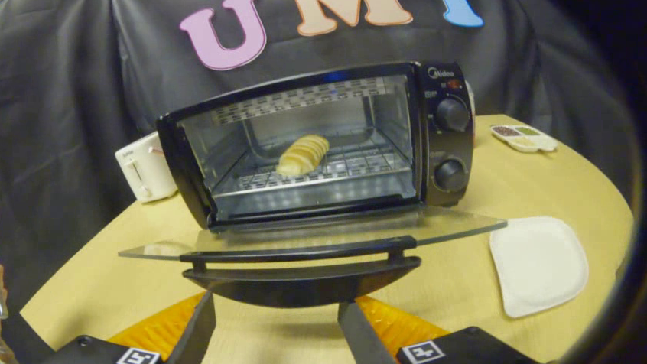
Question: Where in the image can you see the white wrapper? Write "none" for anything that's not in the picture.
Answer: none

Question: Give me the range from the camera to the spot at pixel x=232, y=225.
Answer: About 321 mm.

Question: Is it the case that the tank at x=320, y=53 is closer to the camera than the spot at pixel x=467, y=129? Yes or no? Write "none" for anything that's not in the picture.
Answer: none

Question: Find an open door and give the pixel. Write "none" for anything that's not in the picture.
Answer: x=316, y=229

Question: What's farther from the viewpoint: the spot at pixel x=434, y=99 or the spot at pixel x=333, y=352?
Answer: The spot at pixel x=434, y=99.

